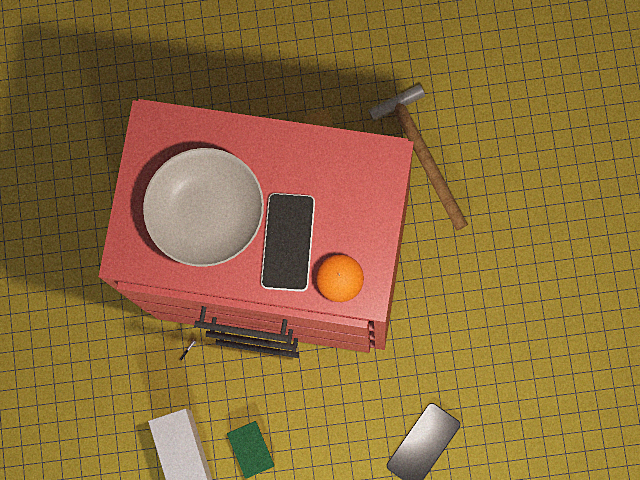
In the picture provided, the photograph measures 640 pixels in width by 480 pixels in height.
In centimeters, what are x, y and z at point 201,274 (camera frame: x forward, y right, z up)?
(211.5, -18.5, -5.4)

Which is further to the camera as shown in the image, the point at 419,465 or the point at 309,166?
the point at 419,465

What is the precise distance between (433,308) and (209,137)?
0.614 m

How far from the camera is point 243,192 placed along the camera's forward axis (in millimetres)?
2123

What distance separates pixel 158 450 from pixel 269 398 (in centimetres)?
23.0

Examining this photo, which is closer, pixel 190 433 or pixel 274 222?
pixel 274 222

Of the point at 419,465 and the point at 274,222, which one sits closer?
the point at 274,222

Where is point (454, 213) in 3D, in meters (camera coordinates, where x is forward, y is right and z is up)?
(2.534, 0.252, 0.050)

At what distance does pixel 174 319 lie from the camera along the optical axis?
248.2 cm

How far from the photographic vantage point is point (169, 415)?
7.996 feet

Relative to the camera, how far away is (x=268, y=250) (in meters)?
2.109

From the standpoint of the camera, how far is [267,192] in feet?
7.001

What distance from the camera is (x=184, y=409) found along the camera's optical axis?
2.438 m

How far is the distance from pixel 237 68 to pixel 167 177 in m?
0.567

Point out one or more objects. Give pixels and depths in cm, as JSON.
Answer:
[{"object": "phone", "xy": [288, 242], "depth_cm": 211.0}, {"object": "sponge", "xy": [251, 449], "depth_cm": 247.4}]

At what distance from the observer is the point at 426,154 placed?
255.7 cm

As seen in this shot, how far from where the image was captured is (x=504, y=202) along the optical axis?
100.77 inches

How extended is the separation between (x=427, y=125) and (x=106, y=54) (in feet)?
2.110
